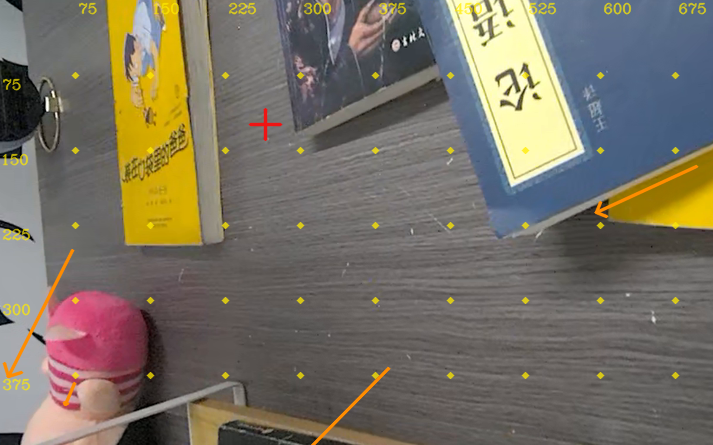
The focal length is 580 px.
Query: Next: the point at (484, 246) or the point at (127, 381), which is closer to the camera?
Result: The point at (484, 246) is nearer.
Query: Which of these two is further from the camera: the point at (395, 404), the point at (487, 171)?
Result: The farther one is the point at (395, 404).
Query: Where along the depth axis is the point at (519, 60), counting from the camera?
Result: 8.2 in, roughly.
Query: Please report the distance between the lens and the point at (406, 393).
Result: Maybe 12.4 in.
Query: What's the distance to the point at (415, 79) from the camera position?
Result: 10.9 in.
